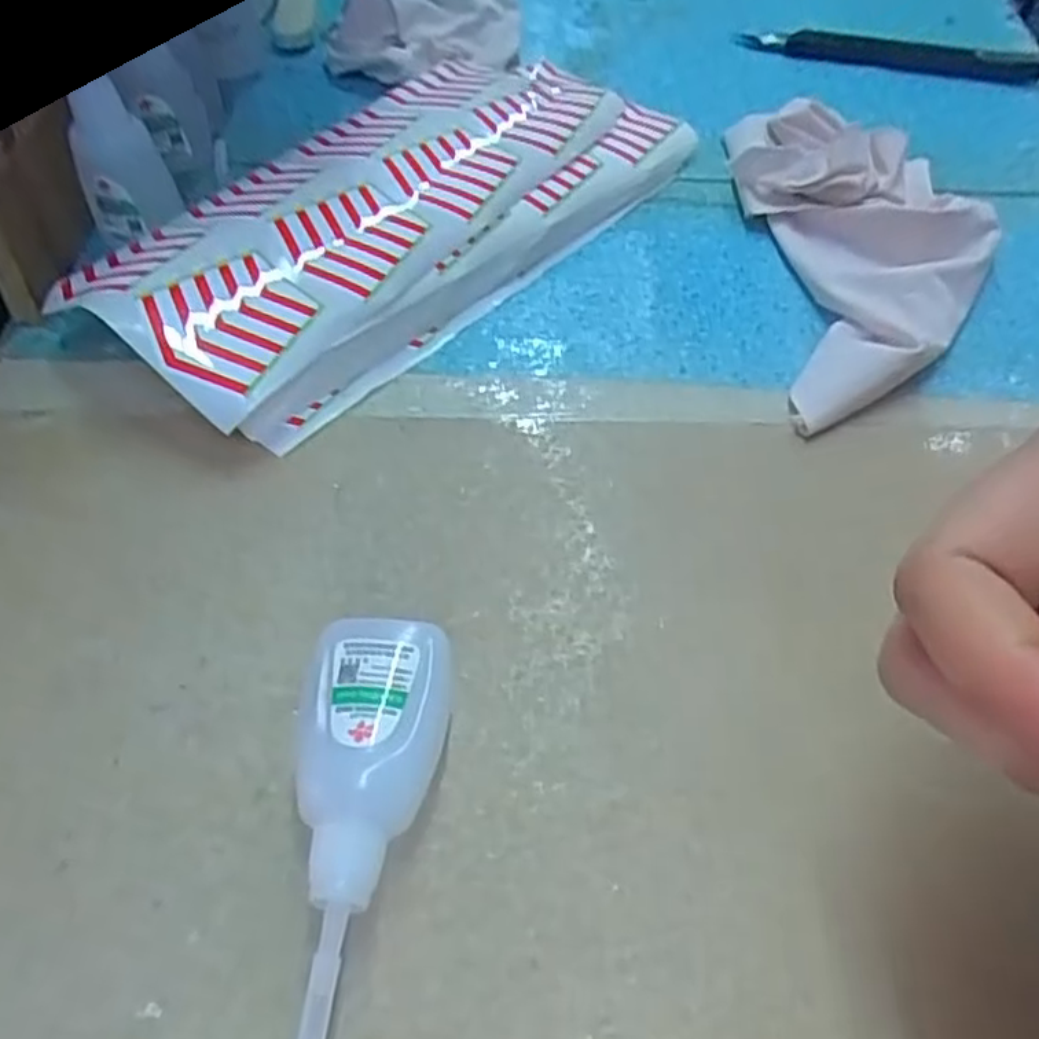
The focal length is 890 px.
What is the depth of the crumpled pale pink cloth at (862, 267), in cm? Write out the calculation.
Edges: (797, 97), (872, 404)
Actual size ≈ 11.7 cm
Size in pixels = √((872 - 797)² + (404 - 97)²) = 316 px
Depth = focal length · actual size / size in pixels = 890 · 11.7 / 316 = 33.0 cm
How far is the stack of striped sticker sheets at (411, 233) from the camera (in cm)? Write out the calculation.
Edges: (46, 314), (695, 135)
Actual size ≈ 25.5 cm
Size in pixels = √((695 - 46)² + (314 - 135)²) = 673 px
Depth = focal length · actual size / size in pixels = 890 · 25.5 / 673 = 33.7 cm
